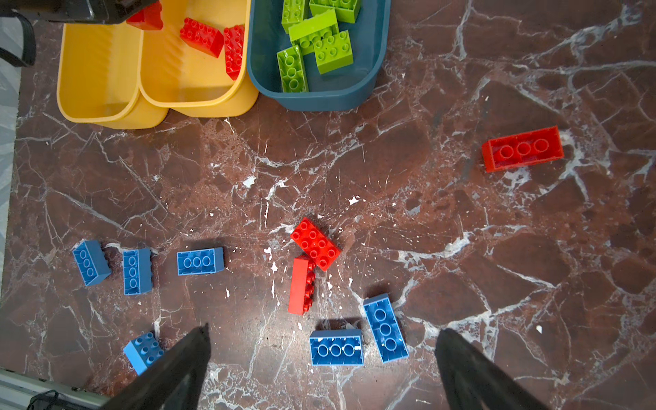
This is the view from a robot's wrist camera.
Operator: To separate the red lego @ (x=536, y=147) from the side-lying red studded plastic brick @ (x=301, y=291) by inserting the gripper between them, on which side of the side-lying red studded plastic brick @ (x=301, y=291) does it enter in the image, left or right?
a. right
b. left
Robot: a.
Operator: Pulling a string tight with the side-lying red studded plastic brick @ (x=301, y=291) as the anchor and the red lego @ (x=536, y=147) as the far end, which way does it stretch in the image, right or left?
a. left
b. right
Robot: b.
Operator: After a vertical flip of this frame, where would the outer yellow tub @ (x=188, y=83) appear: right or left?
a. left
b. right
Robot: a.
